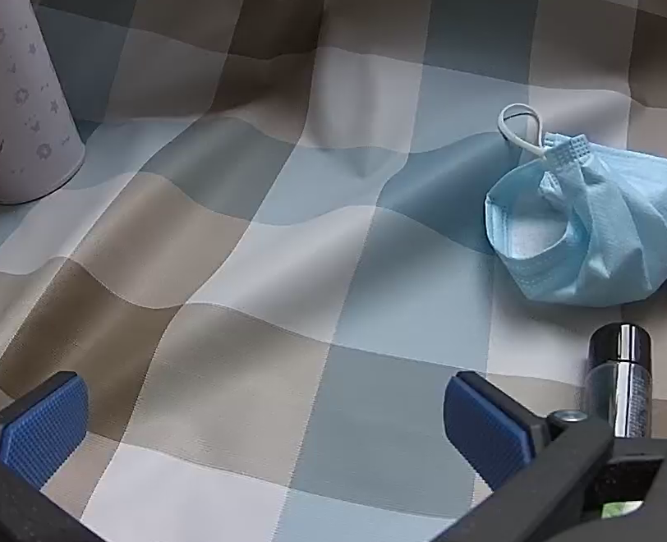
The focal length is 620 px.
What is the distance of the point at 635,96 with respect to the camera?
12.33 inches

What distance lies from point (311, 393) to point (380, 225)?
0.078 m

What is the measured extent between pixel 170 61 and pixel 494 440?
0.285 meters

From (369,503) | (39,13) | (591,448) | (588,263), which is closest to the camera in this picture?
(591,448)

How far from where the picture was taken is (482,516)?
0.070 m

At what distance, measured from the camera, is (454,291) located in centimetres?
25.4

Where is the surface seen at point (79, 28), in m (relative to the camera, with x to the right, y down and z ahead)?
(-0.144, -0.140, 0.311)

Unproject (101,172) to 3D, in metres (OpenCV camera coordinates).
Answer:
(-0.121, -0.051, 0.301)

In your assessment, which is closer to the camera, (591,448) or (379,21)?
(591,448)

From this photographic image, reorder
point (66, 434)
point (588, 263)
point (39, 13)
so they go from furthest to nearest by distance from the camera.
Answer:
point (39, 13), point (588, 263), point (66, 434)

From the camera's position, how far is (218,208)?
0.917 ft

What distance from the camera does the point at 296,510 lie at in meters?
0.191

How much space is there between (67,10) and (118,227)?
152mm

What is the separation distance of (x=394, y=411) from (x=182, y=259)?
4.30 inches

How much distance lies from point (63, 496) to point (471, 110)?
26.7cm

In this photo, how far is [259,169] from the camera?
0.989 feet

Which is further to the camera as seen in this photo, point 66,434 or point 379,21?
point 379,21

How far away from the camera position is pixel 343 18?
0.330 metres

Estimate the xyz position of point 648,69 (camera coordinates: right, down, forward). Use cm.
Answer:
(18.9, -11.5, 31.4)

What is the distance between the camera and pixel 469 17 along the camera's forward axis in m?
0.326

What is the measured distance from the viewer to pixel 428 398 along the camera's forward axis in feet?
0.732
